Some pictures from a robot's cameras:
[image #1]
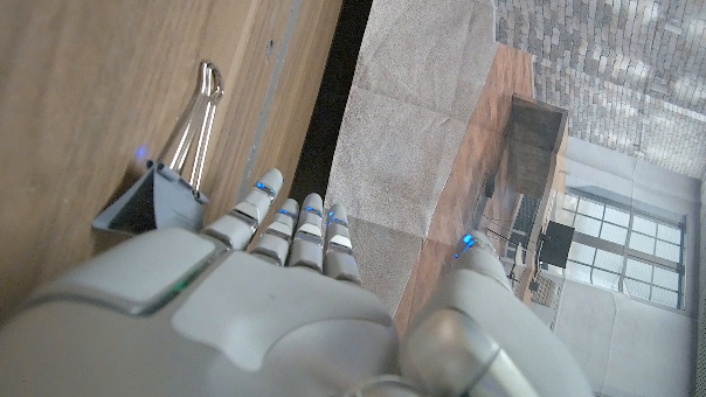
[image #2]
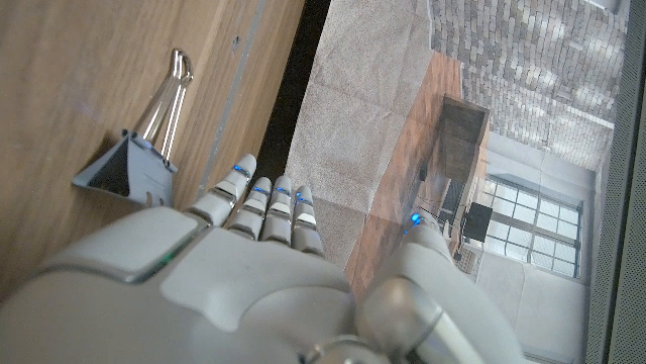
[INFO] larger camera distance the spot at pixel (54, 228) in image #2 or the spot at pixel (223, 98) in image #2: The spot at pixel (223, 98) in image #2
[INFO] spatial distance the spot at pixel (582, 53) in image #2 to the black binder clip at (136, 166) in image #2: 0.96 meters
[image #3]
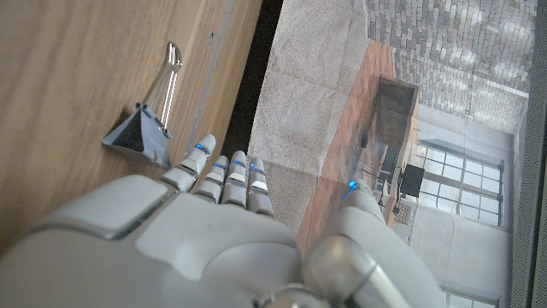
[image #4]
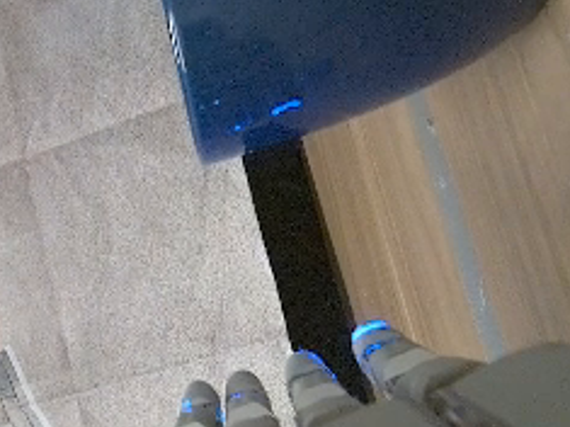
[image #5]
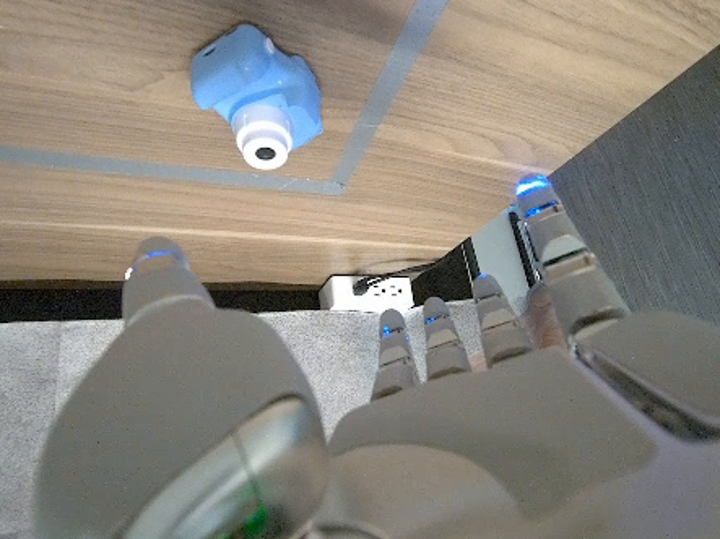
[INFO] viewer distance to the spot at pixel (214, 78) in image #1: 0.16 meters
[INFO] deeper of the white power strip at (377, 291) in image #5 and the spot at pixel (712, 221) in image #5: The spot at pixel (712, 221) in image #5
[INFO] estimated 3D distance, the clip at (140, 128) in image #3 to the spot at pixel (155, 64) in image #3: 0.05 meters
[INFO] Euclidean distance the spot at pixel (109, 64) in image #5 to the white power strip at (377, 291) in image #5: 0.42 meters
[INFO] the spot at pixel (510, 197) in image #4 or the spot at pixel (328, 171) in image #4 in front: The spot at pixel (510, 197) in image #4
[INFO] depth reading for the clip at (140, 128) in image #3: 0.13 meters
